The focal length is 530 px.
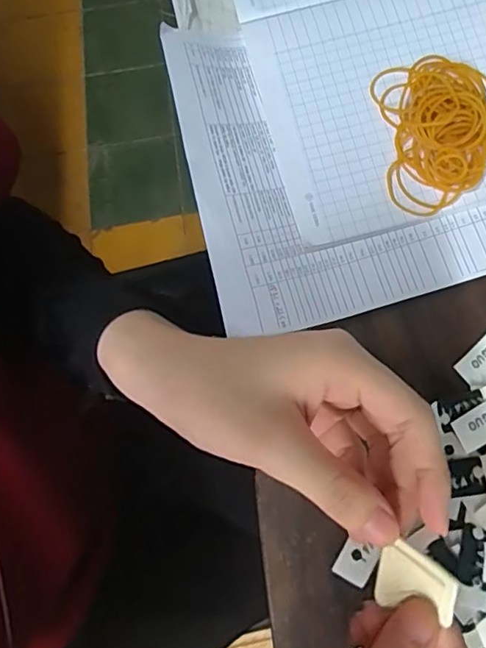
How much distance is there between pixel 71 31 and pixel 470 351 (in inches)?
47.80

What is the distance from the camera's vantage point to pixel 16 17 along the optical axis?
3.863 ft

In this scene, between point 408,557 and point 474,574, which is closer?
point 408,557

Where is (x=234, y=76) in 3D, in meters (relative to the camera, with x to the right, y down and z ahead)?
(-0.007, -0.166, 0.333)

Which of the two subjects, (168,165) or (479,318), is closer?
(479,318)

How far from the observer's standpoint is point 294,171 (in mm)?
325

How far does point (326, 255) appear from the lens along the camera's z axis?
0.318 meters

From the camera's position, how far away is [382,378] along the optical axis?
21.4 cm

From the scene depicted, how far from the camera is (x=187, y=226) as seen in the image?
110.6 cm

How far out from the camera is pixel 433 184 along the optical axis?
1.018 feet

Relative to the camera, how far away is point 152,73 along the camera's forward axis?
1.115m

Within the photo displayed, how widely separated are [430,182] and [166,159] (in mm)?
890

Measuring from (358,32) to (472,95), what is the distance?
89 millimetres

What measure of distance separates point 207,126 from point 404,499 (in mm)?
232

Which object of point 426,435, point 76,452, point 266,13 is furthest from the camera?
point 76,452

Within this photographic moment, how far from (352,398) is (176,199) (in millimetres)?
971

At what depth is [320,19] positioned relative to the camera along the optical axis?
326 mm

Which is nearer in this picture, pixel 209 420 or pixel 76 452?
pixel 209 420

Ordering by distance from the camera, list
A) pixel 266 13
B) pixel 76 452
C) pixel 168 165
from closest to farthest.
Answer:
pixel 266 13 → pixel 76 452 → pixel 168 165

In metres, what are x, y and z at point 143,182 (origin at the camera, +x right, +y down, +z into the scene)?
(-0.211, -0.308, 1.128)

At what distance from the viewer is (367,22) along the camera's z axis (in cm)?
31.9

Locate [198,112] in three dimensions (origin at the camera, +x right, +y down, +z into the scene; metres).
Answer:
(-0.028, -0.132, 0.317)

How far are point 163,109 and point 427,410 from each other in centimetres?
105.2
